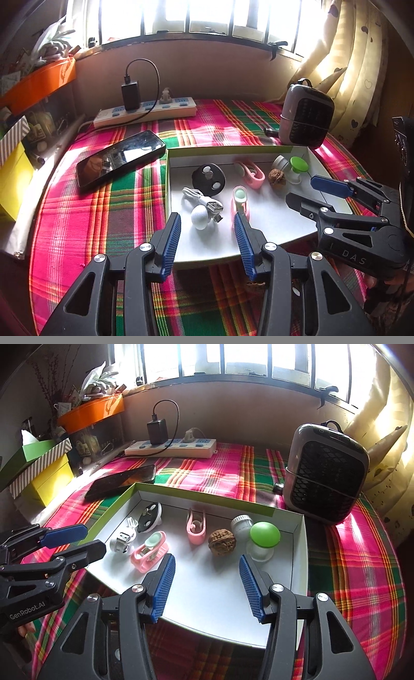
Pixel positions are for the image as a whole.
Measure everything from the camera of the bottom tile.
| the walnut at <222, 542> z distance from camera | 16.0 cm |
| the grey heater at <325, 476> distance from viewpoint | 15.2 cm |
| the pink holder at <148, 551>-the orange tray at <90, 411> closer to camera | The pink holder |
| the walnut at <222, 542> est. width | 2.9 cm |
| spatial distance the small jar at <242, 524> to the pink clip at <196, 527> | 5.3 cm |
